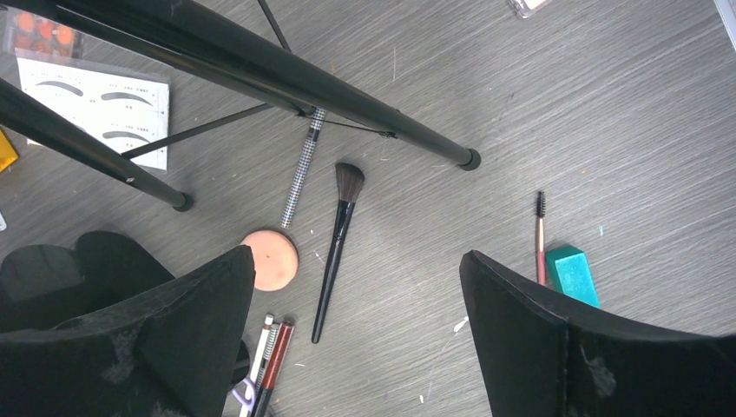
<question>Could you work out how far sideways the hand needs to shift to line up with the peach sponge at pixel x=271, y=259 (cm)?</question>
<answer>That's 8.3cm to the left.</answer>
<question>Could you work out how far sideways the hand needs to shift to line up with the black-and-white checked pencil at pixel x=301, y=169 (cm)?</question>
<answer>That's 5.2cm to the left.</answer>
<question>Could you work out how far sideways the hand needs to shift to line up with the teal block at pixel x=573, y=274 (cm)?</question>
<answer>That's 17.5cm to the right.</answer>
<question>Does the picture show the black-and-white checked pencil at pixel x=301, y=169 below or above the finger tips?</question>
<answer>The black-and-white checked pencil at pixel x=301, y=169 appears above the finger tips in the picture.</answer>
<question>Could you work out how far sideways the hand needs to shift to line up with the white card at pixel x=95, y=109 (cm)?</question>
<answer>That's 25.4cm to the left.</answer>
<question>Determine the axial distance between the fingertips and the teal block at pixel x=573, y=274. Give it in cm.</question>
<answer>Around 7.5cm to go.</answer>
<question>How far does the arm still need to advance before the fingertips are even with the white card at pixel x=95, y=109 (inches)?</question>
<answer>About 8.9in, forward only.</answer>
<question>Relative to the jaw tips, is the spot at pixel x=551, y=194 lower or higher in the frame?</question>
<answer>The spot at pixel x=551, y=194 is higher in the frame.</answer>
